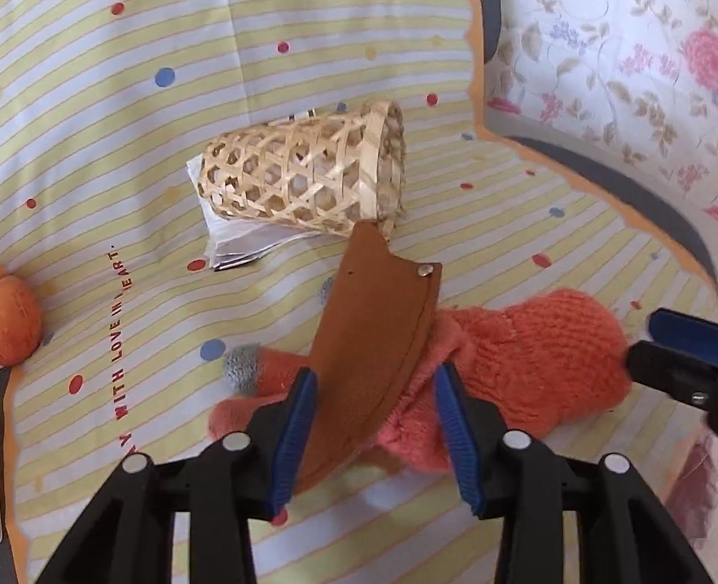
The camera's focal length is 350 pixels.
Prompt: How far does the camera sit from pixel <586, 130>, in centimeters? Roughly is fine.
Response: about 50 cm

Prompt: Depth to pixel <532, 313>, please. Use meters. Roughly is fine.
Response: about 0.16 m

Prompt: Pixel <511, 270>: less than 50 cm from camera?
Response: yes

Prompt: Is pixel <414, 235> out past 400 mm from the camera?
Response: no

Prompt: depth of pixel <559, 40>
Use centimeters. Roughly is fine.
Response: about 43 cm

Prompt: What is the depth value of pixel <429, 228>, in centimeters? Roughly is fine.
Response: about 25 cm

